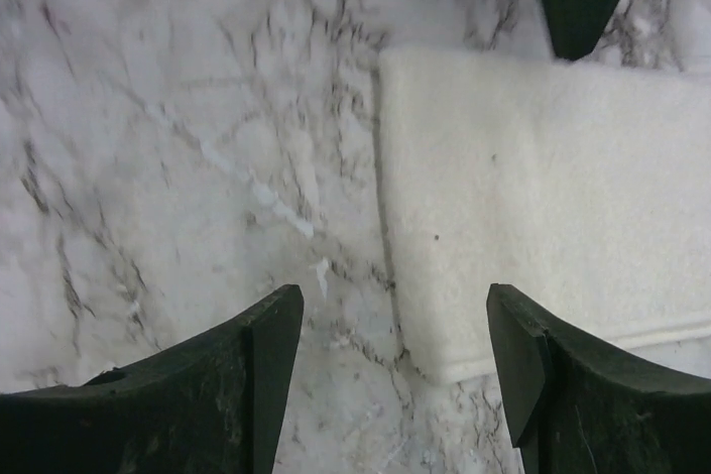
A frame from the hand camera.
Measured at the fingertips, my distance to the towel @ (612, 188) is 0.17 m.
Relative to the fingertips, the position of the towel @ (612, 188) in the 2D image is higher.
